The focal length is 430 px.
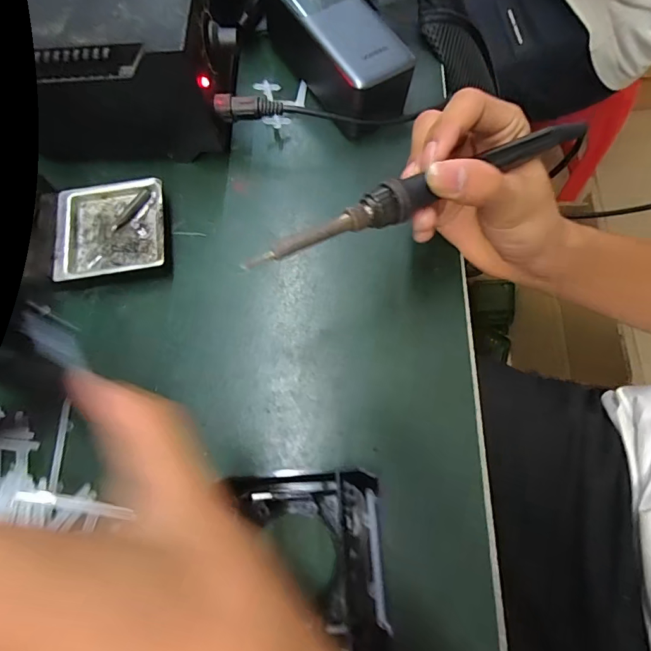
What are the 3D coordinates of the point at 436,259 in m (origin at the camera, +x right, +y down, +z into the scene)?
(0.076, -0.045, 0.296)

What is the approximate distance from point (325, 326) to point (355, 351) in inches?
1.02

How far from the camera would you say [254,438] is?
10.34 inches

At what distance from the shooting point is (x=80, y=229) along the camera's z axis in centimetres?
29.9

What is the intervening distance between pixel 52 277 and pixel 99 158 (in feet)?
0.356

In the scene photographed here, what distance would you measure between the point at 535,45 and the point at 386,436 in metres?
0.541

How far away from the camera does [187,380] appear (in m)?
0.274

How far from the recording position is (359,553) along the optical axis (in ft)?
0.790

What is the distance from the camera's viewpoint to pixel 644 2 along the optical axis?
1.723 feet

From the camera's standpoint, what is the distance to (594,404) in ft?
1.382

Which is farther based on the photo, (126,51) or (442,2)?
(442,2)

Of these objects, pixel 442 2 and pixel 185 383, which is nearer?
pixel 185 383

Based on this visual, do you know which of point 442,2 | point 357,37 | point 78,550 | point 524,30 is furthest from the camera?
point 524,30

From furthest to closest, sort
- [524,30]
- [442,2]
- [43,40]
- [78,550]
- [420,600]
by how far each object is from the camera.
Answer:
[524,30], [442,2], [43,40], [420,600], [78,550]

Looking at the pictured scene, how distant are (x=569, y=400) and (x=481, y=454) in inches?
8.81

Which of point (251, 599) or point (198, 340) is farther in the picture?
point (198, 340)

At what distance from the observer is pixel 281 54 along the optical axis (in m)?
0.358

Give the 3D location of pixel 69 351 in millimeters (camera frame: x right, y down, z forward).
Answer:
(-116, 12, 196)

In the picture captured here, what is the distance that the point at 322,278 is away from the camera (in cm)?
29.3

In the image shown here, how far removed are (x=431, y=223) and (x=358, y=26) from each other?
169mm

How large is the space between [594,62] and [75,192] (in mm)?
643

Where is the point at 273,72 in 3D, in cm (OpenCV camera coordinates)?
(-4.3, -21.1, 35.9)

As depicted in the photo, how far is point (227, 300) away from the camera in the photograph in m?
0.291
